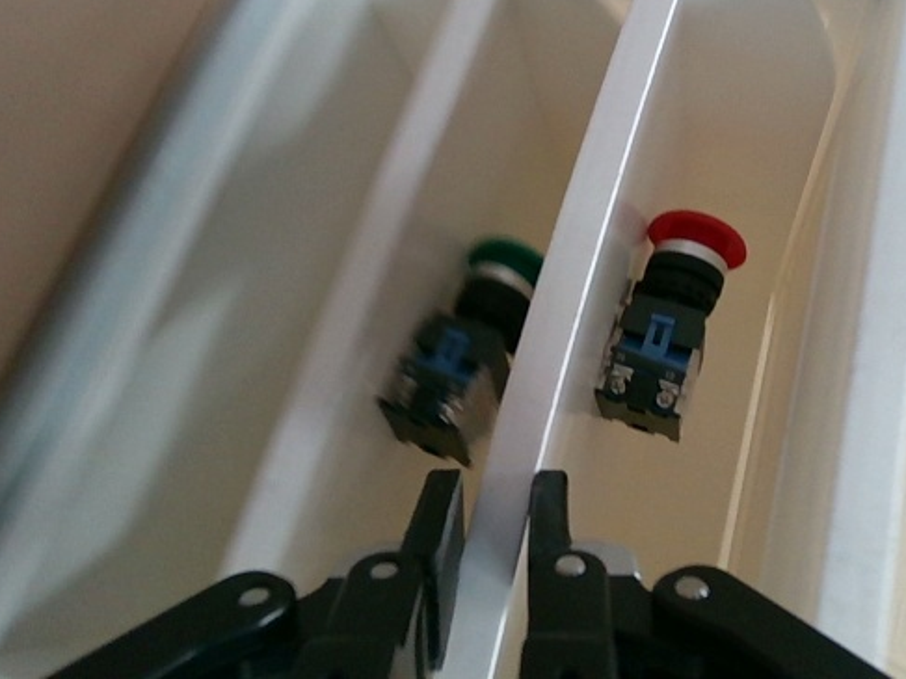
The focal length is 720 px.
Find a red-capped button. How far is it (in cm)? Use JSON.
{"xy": [698, 227], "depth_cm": 23.0}
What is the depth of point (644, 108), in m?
0.191
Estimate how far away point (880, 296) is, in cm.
15.3
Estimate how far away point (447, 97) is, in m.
0.223
